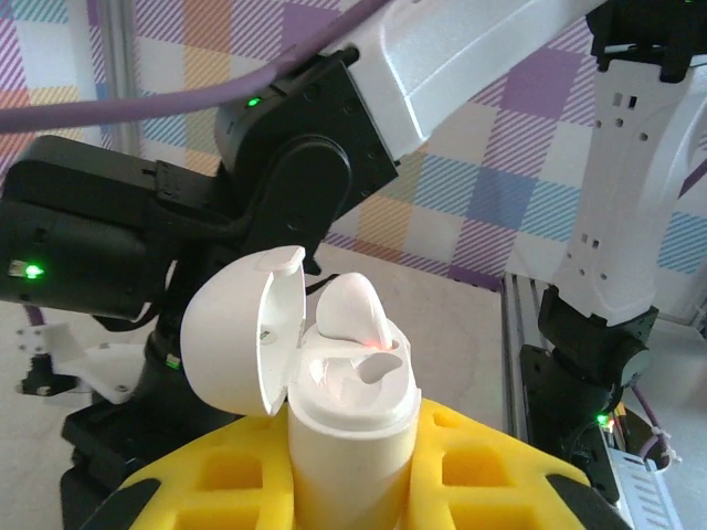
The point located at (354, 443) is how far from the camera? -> ~58 mm
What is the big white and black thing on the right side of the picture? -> It is a robot arm with a white link and black joints.
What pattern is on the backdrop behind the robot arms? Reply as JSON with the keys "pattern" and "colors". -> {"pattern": "checked plaid with diagonal stripes", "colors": ["purple", "blue", "orange", "white"]}
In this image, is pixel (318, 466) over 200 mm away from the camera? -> No
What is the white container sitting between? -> It is between the two yellow fingers of the gripper.
